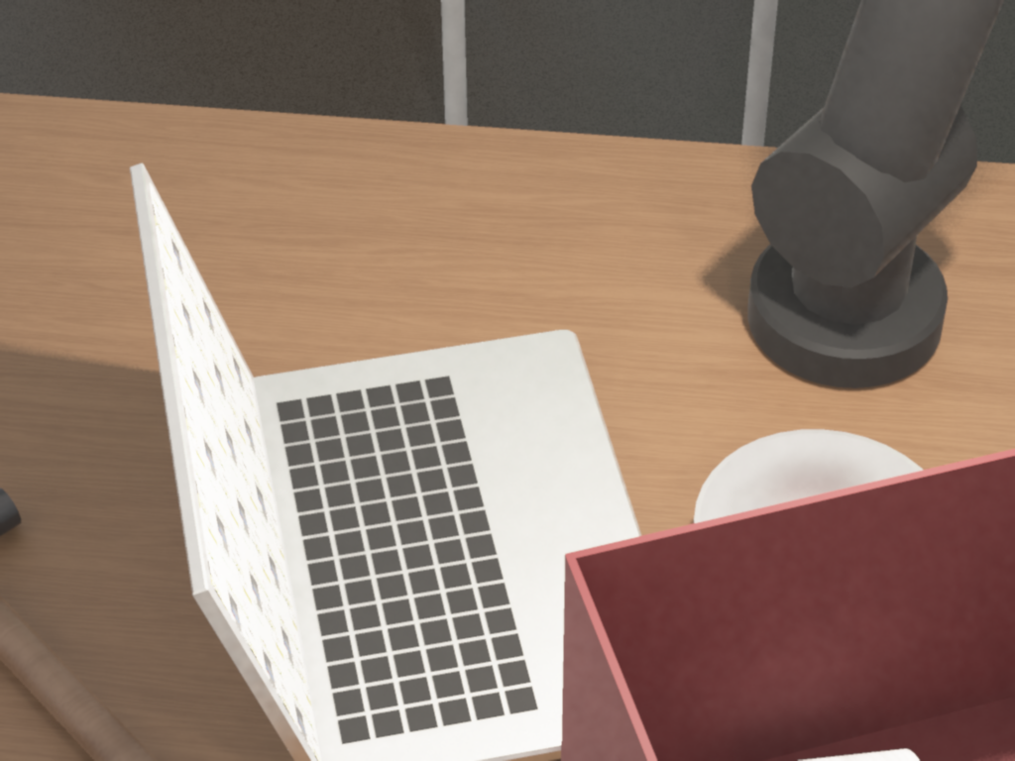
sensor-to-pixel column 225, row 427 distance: 4.3 ft.
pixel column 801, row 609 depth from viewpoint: 3.9 ft.
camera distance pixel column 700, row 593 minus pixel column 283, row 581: -0.6 ft.
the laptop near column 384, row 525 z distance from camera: 4.5 ft.
